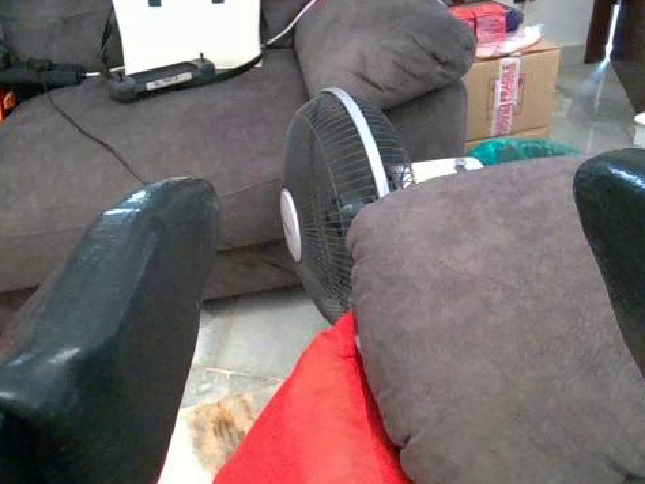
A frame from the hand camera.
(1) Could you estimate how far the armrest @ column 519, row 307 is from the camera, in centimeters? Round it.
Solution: ~40 centimeters
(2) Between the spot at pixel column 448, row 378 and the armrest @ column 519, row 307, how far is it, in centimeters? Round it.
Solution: ~7 centimeters
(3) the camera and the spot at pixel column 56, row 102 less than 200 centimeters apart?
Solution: Yes
